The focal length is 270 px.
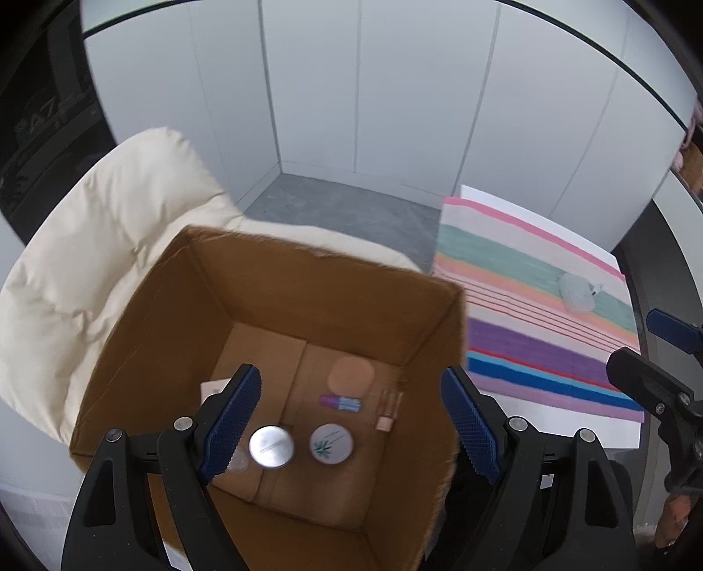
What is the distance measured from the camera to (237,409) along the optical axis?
0.290ft

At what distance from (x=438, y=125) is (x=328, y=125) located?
18.85 inches

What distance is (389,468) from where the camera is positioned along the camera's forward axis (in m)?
0.28

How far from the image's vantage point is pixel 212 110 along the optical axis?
72.0 cm

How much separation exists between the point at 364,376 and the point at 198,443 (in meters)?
0.33

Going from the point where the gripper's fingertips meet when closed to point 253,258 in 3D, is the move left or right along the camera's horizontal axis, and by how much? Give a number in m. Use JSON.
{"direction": "left", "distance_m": 0.099}

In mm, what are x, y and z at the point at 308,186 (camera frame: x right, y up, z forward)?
(-210, 568, 1282)

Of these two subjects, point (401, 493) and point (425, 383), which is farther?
point (425, 383)

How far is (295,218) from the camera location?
3.775ft

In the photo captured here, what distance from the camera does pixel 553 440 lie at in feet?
0.20

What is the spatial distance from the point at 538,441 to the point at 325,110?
125.5 centimetres

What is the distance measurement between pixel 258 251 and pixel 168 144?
10.93 inches

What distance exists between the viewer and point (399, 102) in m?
0.84

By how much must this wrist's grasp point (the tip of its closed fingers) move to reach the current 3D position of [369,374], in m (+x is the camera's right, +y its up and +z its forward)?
(0.029, -0.077, 0.249)

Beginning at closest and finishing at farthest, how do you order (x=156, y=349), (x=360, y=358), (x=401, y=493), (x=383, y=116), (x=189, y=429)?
(x=189, y=429) → (x=401, y=493) → (x=156, y=349) → (x=360, y=358) → (x=383, y=116)

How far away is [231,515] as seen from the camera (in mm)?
209

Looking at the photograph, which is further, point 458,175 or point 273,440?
point 458,175

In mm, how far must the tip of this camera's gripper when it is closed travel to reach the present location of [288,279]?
172

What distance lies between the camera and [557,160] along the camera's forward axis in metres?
0.72

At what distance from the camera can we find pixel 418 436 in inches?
9.00

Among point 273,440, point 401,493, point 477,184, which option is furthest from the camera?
point 477,184

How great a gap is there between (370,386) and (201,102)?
3.330 feet

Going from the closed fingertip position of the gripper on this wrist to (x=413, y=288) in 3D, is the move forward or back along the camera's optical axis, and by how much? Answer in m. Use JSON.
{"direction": "forward", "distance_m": 0.110}

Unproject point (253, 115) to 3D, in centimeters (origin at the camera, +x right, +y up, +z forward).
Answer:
(-42.2, 79.9, 93.2)

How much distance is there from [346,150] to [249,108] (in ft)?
1.61

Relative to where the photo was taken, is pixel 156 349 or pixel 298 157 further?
pixel 298 157

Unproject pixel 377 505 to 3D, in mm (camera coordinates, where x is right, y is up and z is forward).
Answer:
(34, -256, 258)
